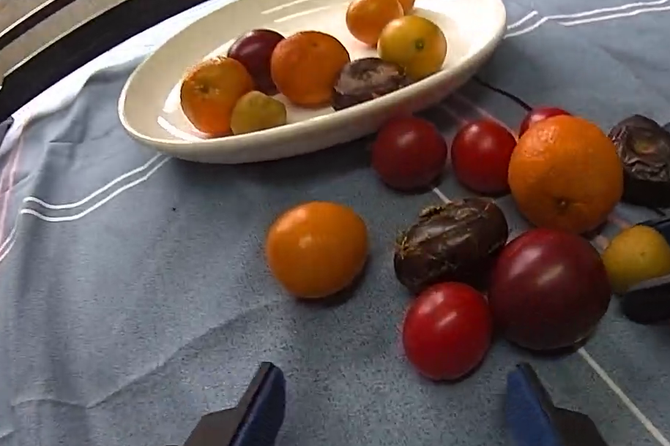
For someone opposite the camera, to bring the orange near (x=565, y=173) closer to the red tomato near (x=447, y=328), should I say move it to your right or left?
right

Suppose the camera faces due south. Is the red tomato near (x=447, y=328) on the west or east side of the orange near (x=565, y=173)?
east

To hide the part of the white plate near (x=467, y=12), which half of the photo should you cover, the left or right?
right

